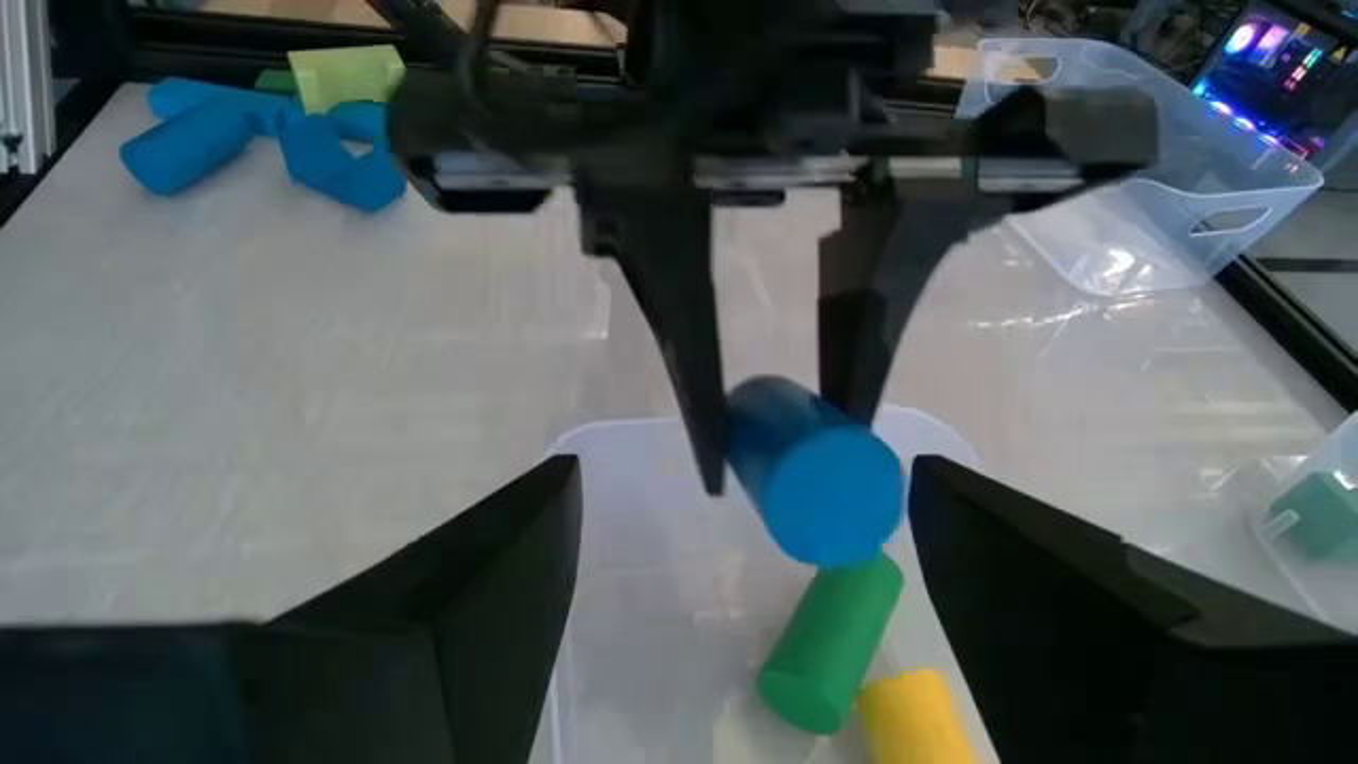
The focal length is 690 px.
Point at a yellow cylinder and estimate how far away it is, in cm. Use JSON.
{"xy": [907, 712], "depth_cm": 21.4}
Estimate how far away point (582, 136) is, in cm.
14.5
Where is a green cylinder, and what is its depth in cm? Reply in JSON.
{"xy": [813, 671], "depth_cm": 21.6}
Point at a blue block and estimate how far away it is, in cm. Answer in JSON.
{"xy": [196, 141], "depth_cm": 37.5}
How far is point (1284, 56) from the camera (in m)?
2.475
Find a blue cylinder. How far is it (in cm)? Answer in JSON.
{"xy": [817, 470], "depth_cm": 13.8}
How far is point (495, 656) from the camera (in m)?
0.069
